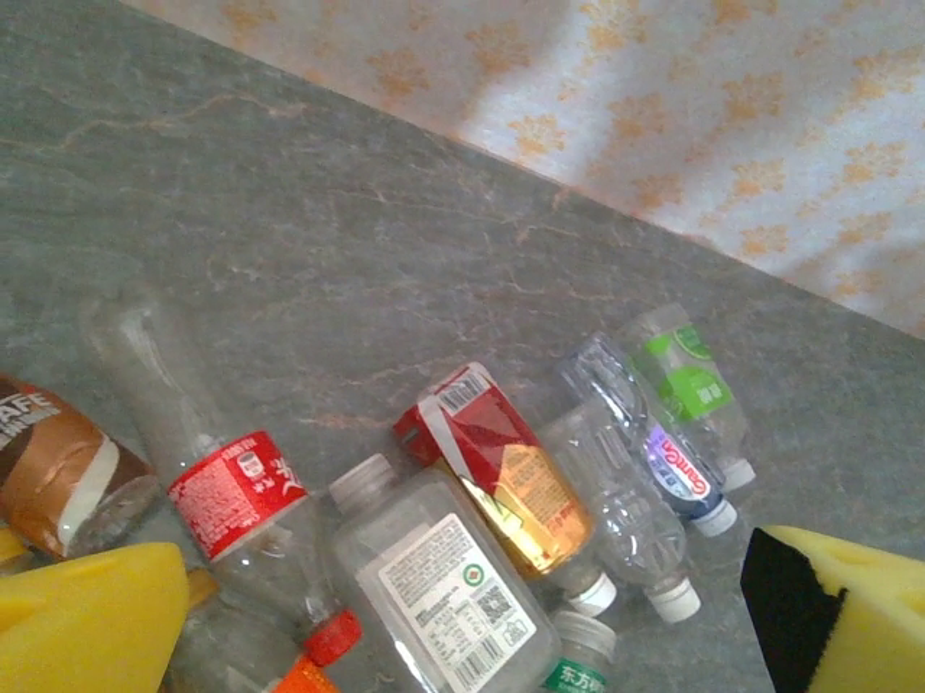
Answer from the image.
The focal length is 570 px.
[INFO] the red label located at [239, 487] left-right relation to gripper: left
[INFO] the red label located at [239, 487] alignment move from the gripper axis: left by 11.6 cm, down by 12.2 cm
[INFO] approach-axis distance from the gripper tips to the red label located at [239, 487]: 16.3 cm
